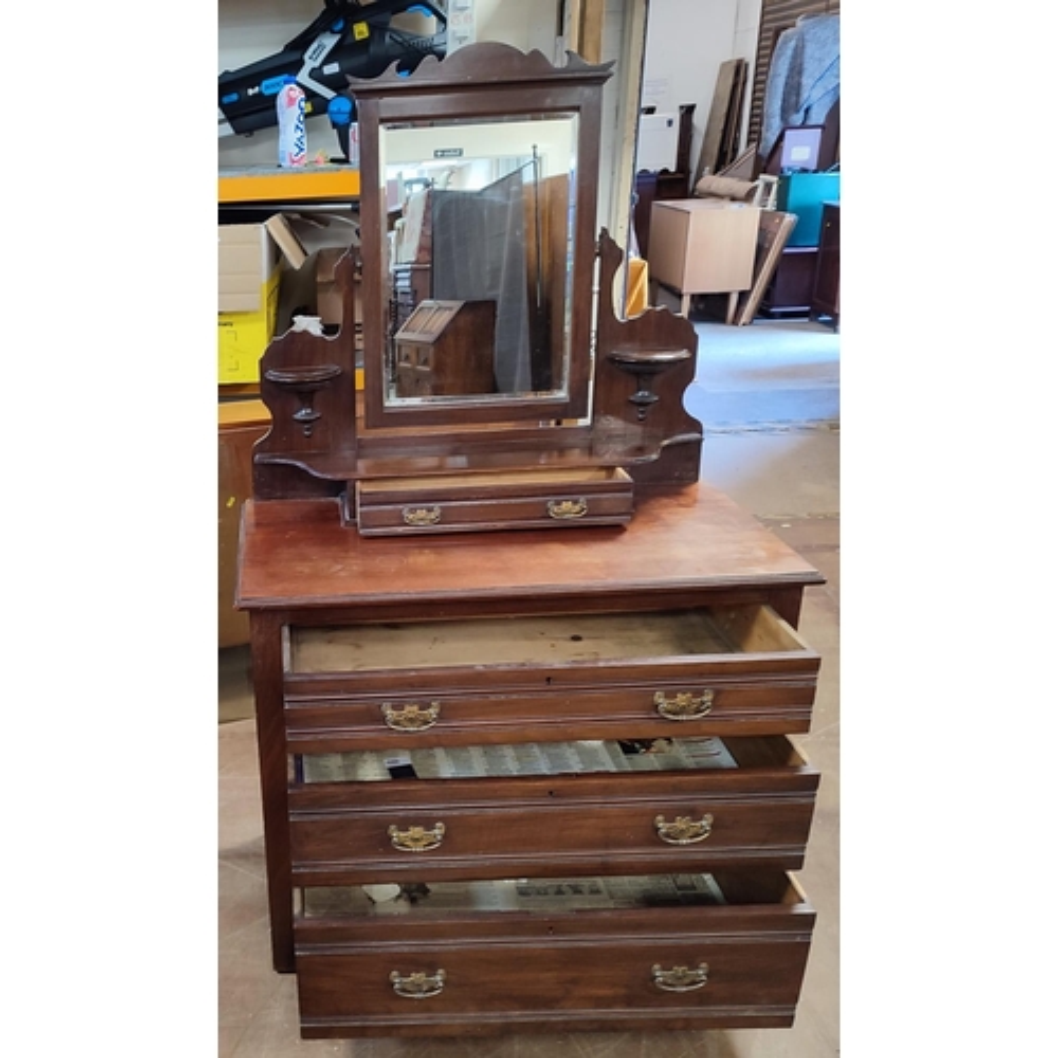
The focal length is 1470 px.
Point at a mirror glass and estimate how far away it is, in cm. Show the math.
Position in the image: (479, 257)
Endpoints: (470, 400), (487, 119)
Span in pixels = √((487 − 470)² + (400 − 119)²) = 282 px
Real span ≈ 46.6 cm
Depth = focal length × real span ÷ span in pixels = 1470 × 46.6 ÷ 282 = 242.9 cm
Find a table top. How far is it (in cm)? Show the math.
Position in the image: (506, 559)
Endpoints: (240, 563), (798, 555)
Span in pixels = √((798 − 240)² + (563 − 555)²) = 558 px
Real span ≈ 90.0 cm
Depth = focal length × real span ÷ span in pixels = 1470 × 90.0 ÷ 558 = 237.1 cm
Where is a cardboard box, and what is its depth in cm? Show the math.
Position in the image: (271, 282)
Endpoints: (219, 381), (318, 214)
Span in pixels = √((318 − 219)² + (381 − 214)²) = 194 px
Real span ≈ 43.0 cm
Depth = focal length × real span ÷ span in pixels = 1470 × 43.0 ÷ 194 = 325.8 cm
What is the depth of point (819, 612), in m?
3.843
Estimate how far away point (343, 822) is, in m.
2.259
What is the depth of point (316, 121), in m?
3.454
